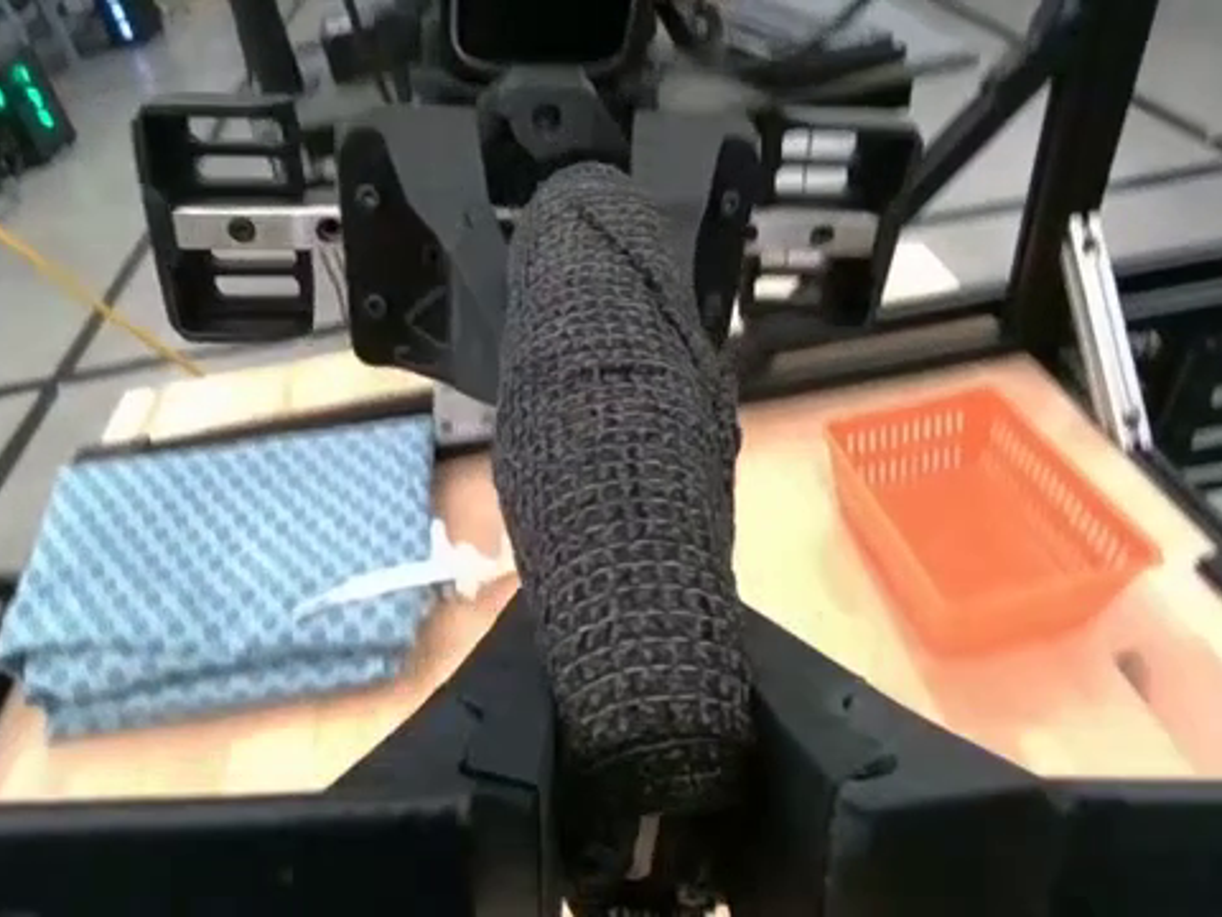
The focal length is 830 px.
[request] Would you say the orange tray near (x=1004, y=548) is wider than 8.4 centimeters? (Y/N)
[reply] Y
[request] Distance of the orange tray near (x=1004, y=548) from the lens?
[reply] approximately 48.6 centimeters
